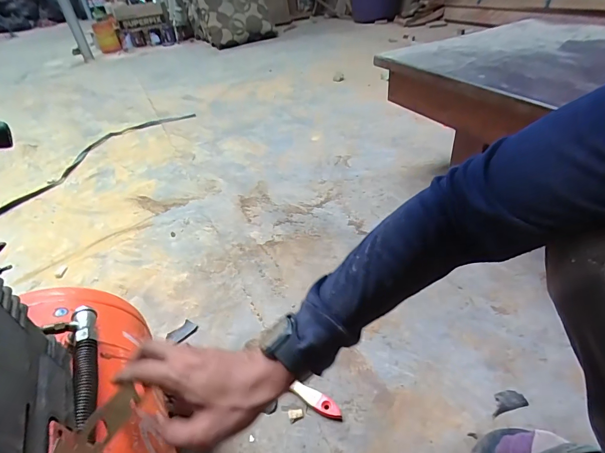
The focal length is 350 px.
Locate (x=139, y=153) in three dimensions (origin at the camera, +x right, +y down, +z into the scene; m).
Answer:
(-0.652, -0.293, 1.415)

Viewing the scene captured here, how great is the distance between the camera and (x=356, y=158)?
4.099ft

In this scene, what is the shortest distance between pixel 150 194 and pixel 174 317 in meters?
0.568

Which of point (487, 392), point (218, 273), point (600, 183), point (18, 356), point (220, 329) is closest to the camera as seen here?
point (600, 183)

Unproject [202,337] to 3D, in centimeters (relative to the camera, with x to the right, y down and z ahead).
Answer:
(-19.6, 21.6, 68.8)

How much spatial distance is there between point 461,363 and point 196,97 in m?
1.809

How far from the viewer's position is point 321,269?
0.810 metres

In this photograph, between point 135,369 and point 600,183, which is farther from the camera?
point 135,369

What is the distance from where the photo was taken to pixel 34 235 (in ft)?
3.303

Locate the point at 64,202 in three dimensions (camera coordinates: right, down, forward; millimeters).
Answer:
(-778, -78, 1157)

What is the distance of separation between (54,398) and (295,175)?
0.997m

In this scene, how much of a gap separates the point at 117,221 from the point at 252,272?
50.0 centimetres

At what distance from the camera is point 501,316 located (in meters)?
0.668

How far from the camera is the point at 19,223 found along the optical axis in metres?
1.062

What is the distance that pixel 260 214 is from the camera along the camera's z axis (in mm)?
1010

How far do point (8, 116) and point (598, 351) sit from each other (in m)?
2.592

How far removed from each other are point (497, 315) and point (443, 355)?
14.9cm

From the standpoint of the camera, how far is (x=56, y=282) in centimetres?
84.6

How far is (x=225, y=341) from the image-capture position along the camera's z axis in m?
0.680

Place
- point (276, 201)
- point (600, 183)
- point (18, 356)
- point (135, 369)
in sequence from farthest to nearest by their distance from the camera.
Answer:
point (276, 201) > point (135, 369) > point (18, 356) > point (600, 183)

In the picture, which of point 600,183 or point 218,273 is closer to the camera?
point 600,183

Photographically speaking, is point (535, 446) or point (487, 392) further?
point (487, 392)

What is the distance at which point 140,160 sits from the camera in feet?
4.512
